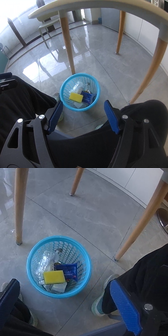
1.2 metres: is the blue packet seen at (x=69, y=270) farther than that from the camera?
No.
Determine whether the basket seen at (x=84, y=276) is located at a distance greater than 0.3 metres from the camera.
Yes.
The yellow sponge seen at (x=53, y=277) is less than 0.4 metres from camera, true?
No.
Kindly provide the distance between the basket seen at (x=84, y=276) and the floor seen at (x=94, y=213). In m, please. Number only.
0.625
Is the gap between the camera and the floor seen at (x=94, y=213) smaller than 0.5 metres?
No.
If I'm looking through this camera, how far away is pixel (x=88, y=278), in m? Number only.
0.505
Is pixel (x=117, y=211) nearer the camera than the wooden table leg seen at (x=21, y=192) is?
No.
